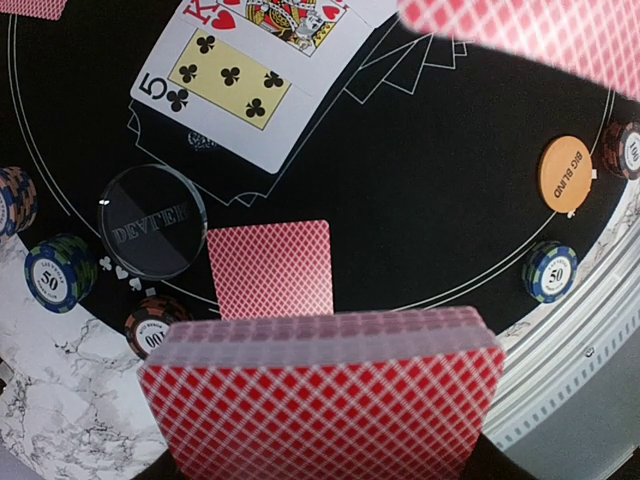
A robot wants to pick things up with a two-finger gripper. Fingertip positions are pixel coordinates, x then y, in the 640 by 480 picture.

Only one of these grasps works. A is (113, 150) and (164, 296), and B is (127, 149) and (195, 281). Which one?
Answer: B

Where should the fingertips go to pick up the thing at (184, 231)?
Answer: [[112, 155], [195, 284]]

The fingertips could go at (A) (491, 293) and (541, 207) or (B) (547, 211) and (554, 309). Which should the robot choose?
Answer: B

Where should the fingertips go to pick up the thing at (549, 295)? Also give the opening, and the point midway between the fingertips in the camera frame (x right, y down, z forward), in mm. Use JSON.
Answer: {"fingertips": [[522, 308], [567, 228]], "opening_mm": 62, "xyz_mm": [145, 14, 191]}

